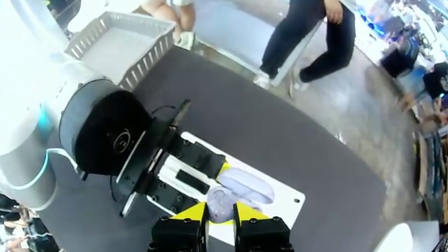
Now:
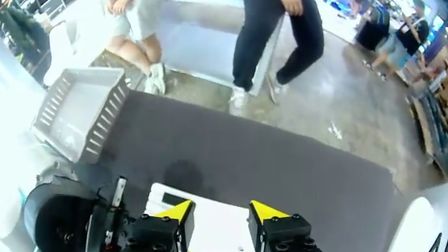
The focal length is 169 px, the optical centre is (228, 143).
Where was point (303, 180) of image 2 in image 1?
[315, 164]
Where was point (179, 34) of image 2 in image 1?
[214, 10]
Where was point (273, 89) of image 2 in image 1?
[293, 85]
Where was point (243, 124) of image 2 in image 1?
[275, 101]
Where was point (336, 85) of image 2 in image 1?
[352, 98]
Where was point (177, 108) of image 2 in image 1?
[217, 72]
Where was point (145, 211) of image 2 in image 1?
[165, 159]
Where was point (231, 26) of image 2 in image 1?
[265, 16]
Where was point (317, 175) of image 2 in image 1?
[327, 164]
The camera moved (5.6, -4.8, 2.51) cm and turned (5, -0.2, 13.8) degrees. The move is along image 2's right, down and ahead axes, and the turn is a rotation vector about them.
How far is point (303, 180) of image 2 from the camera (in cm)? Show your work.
In image 1: (315, 164)
Lens distortion: too large to triangulate
Estimated depth ~ 32.3 cm
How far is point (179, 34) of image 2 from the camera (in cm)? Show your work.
In image 1: (214, 10)
Lens distortion: too large to triangulate
Estimated depth ~ 141.7 cm
